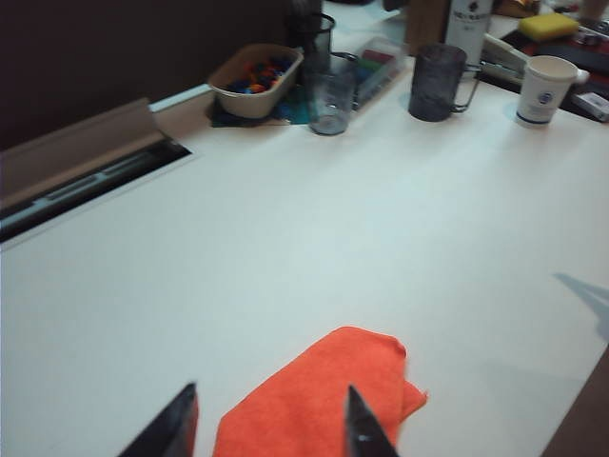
the surface at (x=565, y=410) distance from viewpoint ... 37.8 cm
front-most of the surface at (x=149, y=271), the surface at (x=502, y=168) ... The surface at (x=149, y=271)
the surface at (x=149, y=271) distance from the surface at (x=502, y=168) ... 49.4 cm
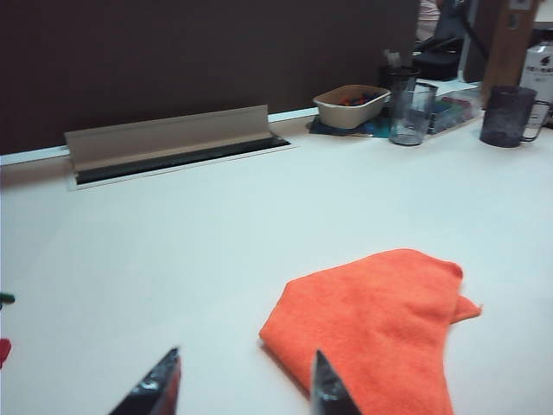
the surface at (x=503, y=251) distance from viewpoint ... 44.9 cm
front-most of the surface at (x=392, y=179), the surface at (x=148, y=245) ... The surface at (x=148, y=245)
the surface at (x=353, y=133) distance from the surface at (x=392, y=179) ... 21.4 cm
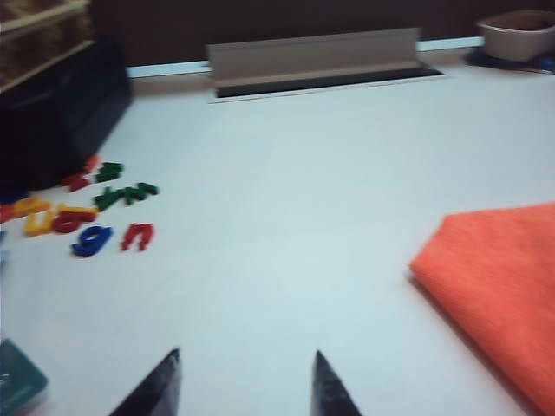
the surface at (x=440, y=161) distance from viewpoint ... 41.6 cm
front-most of the surface at (x=504, y=339), the surface at (x=332, y=243) ... The surface at (x=504, y=339)
the surface at (x=332, y=243) distance from the surface at (x=440, y=161) ... 17.8 cm
